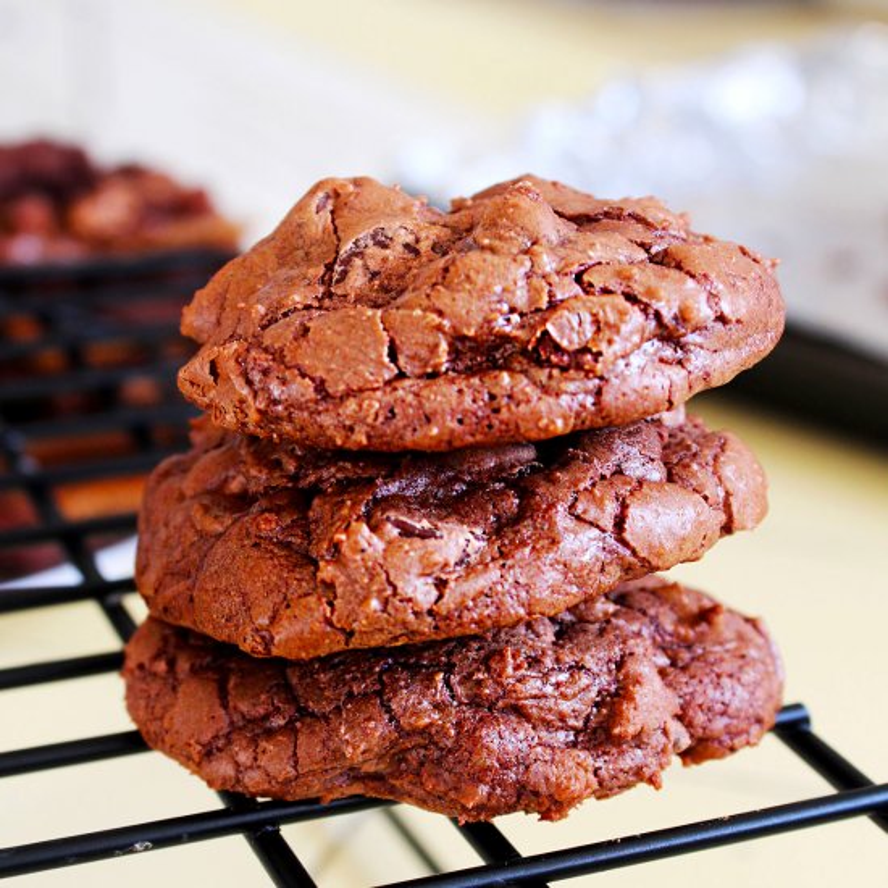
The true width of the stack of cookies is 86 mm.
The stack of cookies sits 259 mm from the camera.
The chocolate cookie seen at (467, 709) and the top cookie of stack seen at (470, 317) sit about 51 mm from each other.
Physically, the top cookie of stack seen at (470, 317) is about 69 mm in length.
